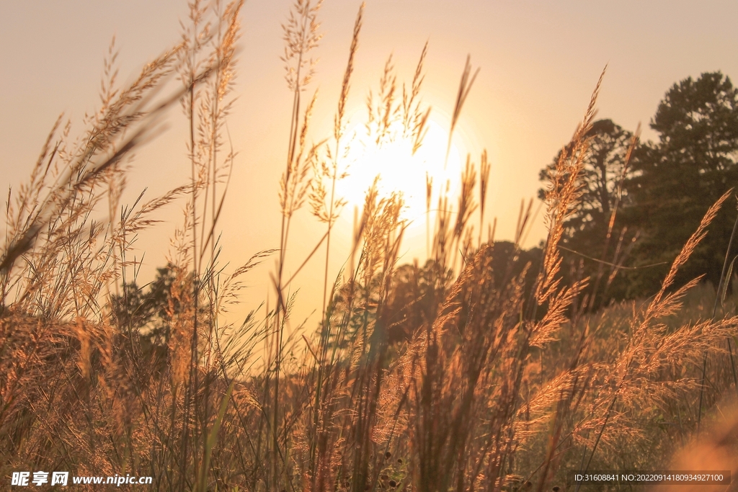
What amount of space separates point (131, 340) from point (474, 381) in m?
1.20

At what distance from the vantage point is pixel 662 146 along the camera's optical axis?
22703mm

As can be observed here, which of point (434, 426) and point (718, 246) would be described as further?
point (718, 246)

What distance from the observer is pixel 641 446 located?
292 cm

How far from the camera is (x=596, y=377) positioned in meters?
1.85

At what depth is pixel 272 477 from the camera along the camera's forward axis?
6.55ft

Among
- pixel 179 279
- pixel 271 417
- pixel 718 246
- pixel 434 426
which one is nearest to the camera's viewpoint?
pixel 434 426

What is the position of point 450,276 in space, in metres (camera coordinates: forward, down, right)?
(1.51, 0.08, 0.22)

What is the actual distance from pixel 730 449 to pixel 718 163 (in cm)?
2336

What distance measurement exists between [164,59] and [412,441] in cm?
107

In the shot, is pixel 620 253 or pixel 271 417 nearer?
pixel 620 253

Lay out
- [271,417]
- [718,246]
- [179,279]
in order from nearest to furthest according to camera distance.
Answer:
[179,279], [271,417], [718,246]

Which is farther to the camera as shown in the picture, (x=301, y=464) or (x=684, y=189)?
(x=684, y=189)

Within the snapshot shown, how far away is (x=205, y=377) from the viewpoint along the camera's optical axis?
1.83 meters

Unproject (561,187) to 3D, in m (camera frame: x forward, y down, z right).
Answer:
(1.58, -0.16, 0.54)

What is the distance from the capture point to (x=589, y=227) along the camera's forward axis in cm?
2822

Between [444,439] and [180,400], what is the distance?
3.15ft

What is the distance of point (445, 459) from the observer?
4.44 feet

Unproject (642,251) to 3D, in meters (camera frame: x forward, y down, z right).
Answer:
(22.22, 0.23, 10.89)

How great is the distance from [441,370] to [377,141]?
810 millimetres

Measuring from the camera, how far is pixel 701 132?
2209 centimetres

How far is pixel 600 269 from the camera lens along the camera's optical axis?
160 cm

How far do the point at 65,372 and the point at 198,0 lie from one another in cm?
139
